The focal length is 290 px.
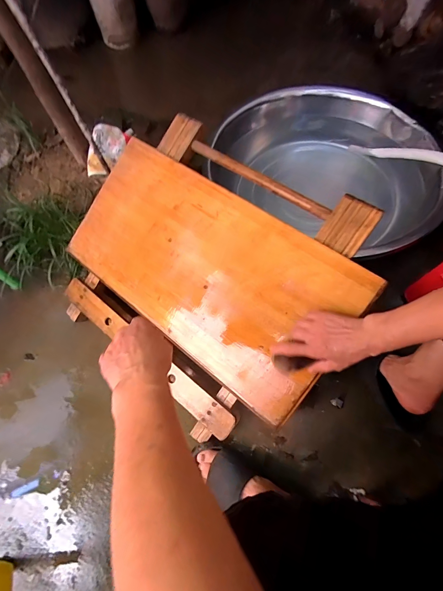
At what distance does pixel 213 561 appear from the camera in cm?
15.2

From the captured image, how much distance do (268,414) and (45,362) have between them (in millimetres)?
564

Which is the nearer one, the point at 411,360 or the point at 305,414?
the point at 411,360

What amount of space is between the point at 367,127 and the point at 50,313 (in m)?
1.076

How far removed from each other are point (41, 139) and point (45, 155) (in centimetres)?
6.9

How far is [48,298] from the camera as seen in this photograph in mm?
806

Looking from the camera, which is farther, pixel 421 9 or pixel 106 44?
pixel 106 44

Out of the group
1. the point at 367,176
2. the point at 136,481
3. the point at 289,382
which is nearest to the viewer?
the point at 136,481

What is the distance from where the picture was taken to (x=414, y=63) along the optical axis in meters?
0.744

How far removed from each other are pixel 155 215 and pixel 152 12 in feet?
4.060

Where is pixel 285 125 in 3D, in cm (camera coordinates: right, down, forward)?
(20.6, -54.5, 94.2)

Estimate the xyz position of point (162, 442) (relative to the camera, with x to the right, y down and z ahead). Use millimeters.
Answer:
(-43, 108, 215)

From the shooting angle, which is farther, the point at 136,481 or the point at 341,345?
the point at 341,345

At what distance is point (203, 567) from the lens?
0.147 metres

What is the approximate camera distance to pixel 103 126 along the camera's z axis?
2.976ft

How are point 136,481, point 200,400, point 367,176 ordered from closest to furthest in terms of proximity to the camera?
point 136,481 → point 200,400 → point 367,176

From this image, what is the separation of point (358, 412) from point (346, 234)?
38.7cm

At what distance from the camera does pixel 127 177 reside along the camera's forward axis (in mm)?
716

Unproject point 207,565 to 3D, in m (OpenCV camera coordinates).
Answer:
(-0.007, 0.137, 0.148)

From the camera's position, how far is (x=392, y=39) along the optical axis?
1.030 m

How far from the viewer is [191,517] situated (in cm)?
17.1

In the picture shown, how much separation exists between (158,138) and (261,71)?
2.611 feet

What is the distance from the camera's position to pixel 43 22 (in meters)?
1.194
